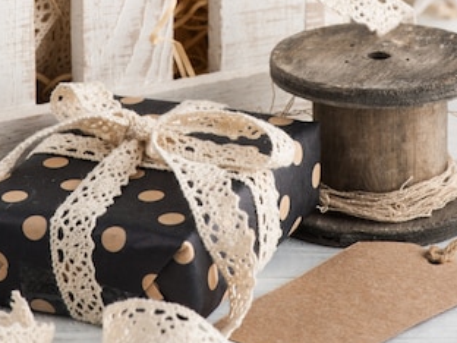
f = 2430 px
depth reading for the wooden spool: 86.6 centimetres
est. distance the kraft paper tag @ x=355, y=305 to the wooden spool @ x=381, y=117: 7.7 centimetres
